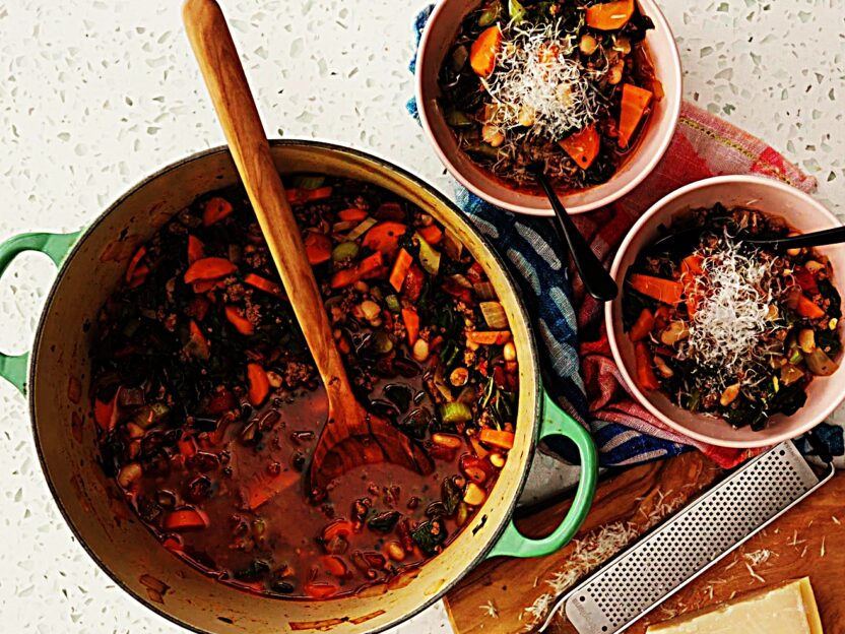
point-to-point distance the microplane grater seen at (689,544)–the second pink ceramic bowl seen at (843,282): 18.4 centimeters
the microplane grater seen at (689,544) z distance from camera: 84.5 centimeters
the carrot slice seen at (632,112) longest visible dimension: 3.7 centimeters
